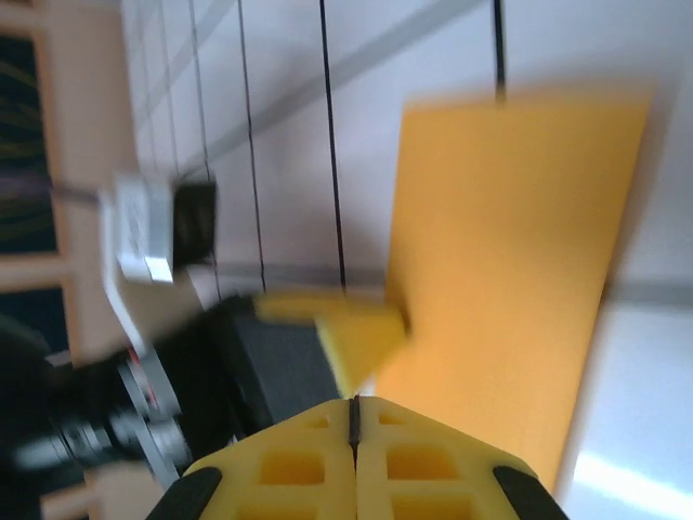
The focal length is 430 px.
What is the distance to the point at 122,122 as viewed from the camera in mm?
646

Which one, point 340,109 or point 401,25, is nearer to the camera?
point 401,25

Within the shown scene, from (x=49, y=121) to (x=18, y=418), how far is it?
22.81 inches

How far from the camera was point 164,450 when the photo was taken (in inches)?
6.01

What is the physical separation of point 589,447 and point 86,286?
67.3 cm

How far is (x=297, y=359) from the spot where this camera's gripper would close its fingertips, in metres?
0.08

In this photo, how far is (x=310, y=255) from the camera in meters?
0.25

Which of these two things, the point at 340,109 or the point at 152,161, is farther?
the point at 152,161

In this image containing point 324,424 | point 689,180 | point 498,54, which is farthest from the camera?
point 498,54

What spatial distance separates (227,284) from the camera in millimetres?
365

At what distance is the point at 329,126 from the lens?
0.22m

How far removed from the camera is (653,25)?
105 millimetres

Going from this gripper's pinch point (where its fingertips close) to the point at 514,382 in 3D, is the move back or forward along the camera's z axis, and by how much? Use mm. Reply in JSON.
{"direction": "forward", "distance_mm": 54}

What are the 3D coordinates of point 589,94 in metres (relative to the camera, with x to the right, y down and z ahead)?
(0.068, -0.047, 0.118)

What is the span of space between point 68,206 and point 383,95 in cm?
59.7

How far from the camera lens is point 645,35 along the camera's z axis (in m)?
0.11

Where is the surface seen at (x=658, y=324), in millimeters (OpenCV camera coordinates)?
(81, 16, 110)

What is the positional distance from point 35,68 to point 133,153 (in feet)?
0.53

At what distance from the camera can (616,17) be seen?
11.1 cm

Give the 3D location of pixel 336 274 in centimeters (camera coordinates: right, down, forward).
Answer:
(-0.5, 0.5, 22.9)

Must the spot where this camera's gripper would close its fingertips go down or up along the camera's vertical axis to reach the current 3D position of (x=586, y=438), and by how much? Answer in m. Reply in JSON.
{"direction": "down", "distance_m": 0.018}

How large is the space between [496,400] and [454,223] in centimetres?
6.6

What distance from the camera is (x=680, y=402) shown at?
0.354 ft

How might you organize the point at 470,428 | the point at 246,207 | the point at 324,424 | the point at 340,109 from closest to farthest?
the point at 324,424 → the point at 470,428 → the point at 340,109 → the point at 246,207

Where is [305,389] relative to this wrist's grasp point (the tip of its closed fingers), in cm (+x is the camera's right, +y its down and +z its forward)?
(-1.8, 1.5, 7.5)

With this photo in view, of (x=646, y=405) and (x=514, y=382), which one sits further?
(x=514, y=382)

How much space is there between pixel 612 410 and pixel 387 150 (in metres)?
0.13
